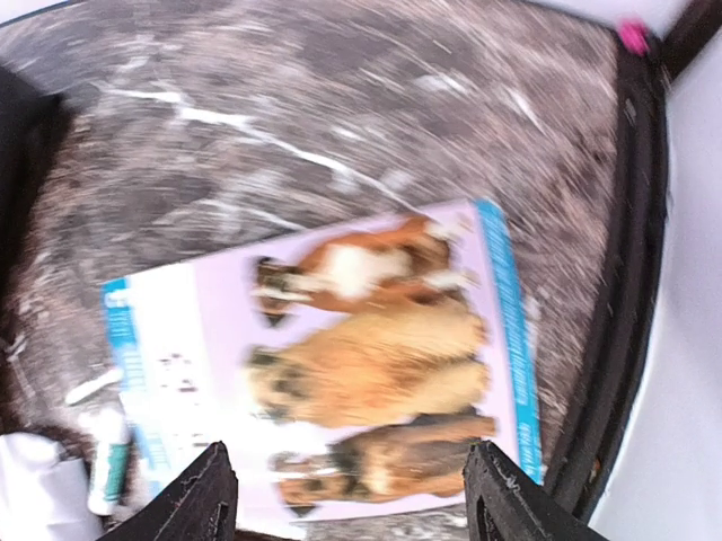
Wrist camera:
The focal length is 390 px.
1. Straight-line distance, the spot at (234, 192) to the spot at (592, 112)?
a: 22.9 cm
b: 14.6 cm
a
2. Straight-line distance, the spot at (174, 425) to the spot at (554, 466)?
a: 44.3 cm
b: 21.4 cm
b
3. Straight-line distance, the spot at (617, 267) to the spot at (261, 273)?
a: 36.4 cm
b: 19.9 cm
b
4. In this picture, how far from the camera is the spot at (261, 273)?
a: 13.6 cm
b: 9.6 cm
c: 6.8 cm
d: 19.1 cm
d
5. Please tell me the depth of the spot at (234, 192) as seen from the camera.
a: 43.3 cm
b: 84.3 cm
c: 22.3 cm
c
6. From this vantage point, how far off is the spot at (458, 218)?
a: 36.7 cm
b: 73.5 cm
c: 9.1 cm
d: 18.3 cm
d
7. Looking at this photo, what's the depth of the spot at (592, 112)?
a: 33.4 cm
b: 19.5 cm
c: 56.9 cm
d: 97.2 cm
b
